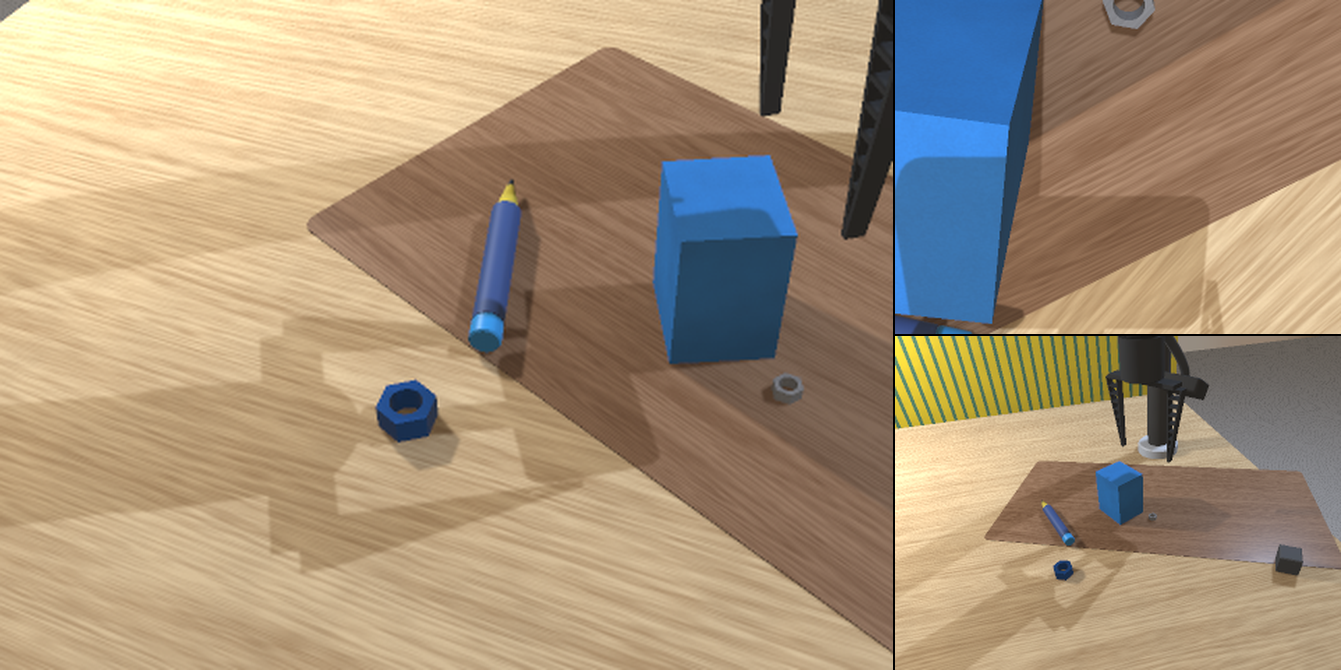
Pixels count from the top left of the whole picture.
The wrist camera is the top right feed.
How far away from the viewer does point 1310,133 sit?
22.5 cm

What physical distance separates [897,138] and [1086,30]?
86mm

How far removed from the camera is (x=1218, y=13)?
0.667 feet

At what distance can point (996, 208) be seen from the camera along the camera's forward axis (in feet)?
0.468

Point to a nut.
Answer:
[1128, 16]

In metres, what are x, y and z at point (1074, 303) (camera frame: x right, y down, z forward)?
(-0.016, 0.051, 0.266)

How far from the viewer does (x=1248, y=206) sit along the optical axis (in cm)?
24.2

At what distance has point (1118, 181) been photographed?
9.25 inches

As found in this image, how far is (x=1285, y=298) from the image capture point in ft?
0.870

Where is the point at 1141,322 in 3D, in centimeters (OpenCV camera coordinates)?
(0.9, 6.0, 27.2)

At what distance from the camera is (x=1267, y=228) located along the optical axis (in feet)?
0.811

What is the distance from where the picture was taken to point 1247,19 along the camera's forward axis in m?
0.204
